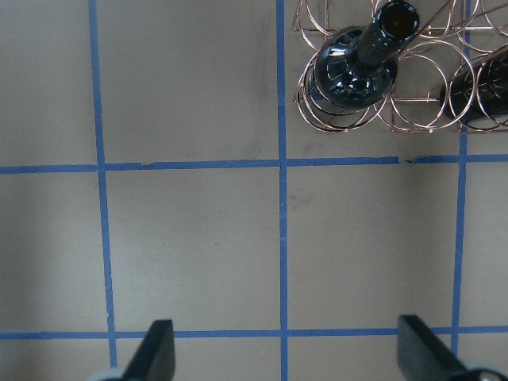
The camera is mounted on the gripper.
pre-approach gripper alignment for the bottle at pixel [353, 75]: Right 67 millimetres, up 139 millimetres
measured depth of the bottle at pixel [353, 75]: 298 millimetres
